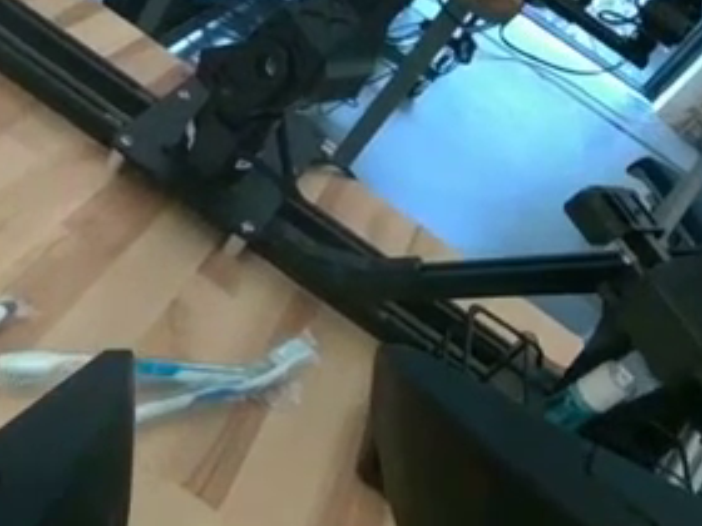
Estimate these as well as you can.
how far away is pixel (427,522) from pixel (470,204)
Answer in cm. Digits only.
279.8
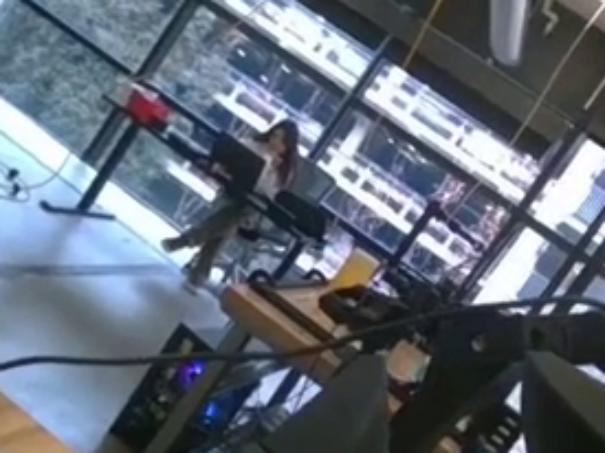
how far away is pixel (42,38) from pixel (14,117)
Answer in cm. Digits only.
57.8
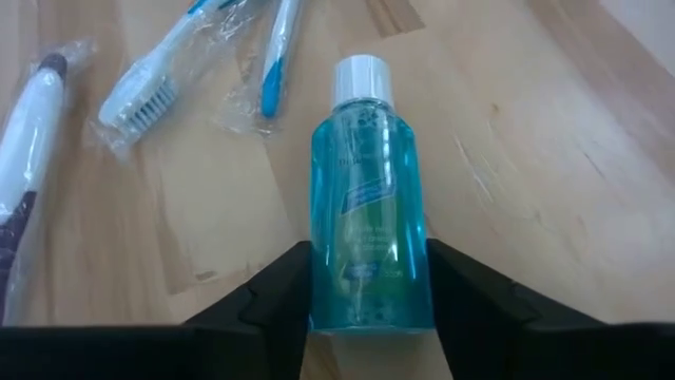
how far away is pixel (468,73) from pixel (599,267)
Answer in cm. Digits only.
9.0
